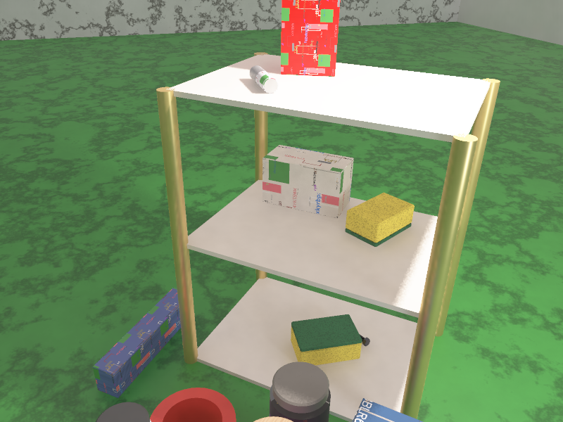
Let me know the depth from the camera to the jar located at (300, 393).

Measured from the camera, the jar located at (300, 393) is 55.4cm away.

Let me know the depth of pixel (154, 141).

Measured from the camera, pixel (154, 141) is 162.8cm away.

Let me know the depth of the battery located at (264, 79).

Measured from the camera, the battery located at (264, 79) is 57.2cm away.

